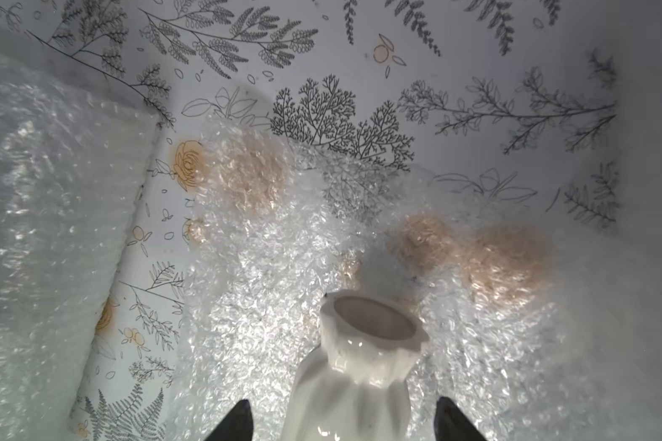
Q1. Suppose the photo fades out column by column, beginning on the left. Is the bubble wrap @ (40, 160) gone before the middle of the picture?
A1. yes

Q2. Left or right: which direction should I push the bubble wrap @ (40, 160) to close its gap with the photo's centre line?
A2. right

